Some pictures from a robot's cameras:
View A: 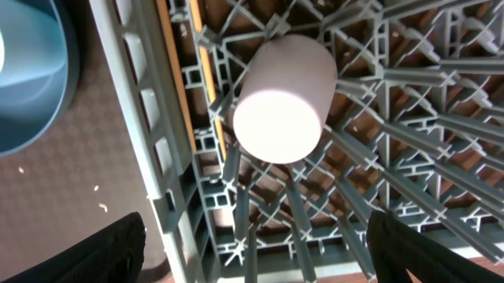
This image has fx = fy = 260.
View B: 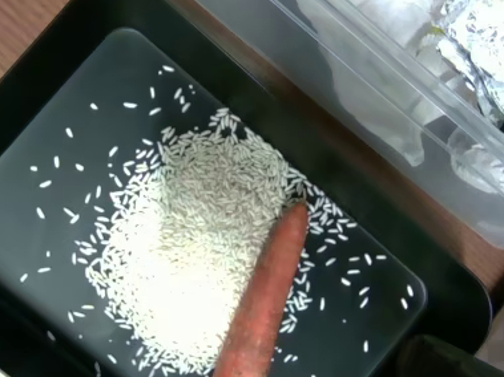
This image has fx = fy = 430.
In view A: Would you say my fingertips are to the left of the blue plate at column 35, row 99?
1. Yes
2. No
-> 2
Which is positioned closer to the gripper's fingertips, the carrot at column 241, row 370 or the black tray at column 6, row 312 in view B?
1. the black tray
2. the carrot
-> 2
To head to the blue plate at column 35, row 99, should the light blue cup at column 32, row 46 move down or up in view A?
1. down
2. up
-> 1
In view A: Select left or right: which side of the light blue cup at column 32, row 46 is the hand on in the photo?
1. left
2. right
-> 2
